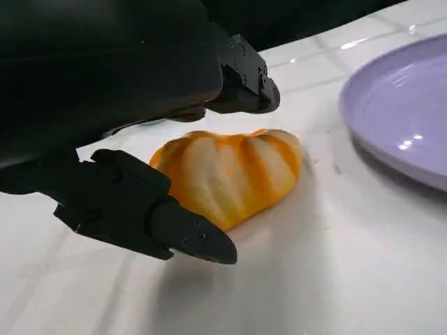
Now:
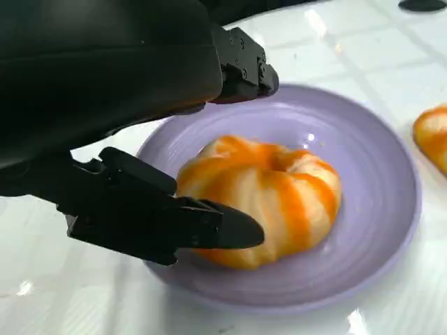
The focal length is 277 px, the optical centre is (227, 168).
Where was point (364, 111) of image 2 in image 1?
out of view
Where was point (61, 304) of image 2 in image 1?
[311, 251]
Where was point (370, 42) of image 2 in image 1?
out of view
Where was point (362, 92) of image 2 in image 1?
out of view
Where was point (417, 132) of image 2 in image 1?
out of view
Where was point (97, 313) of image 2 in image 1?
[370, 256]
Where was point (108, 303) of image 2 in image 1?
[379, 245]
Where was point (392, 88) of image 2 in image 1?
out of view
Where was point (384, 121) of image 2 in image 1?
out of view
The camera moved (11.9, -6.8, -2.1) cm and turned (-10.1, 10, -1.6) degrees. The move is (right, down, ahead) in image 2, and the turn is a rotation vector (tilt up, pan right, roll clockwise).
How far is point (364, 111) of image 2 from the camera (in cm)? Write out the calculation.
Match in image 1: out of view, so can't triangulate
Depth by eye ≈ 21.3 cm
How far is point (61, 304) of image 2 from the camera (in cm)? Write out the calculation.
Match in image 1: (311, 251)
Lens distortion: small
Corrected for the turn = (311, 251) rotated by (10.1, -10, 1.6) degrees = (257, 199)
Parallax in x = 257 - 61 = 196 px
Pixels from centre = 257 - 227 = 30 px
Depth = (focal length × move right - pixels from centre × move ahead) / parallax = (277 × 11.9 - 30 × (-2.1)) / 196 = (3296.3 - (-63)) / 196 = 3359.3 / 196 = 17.1 cm
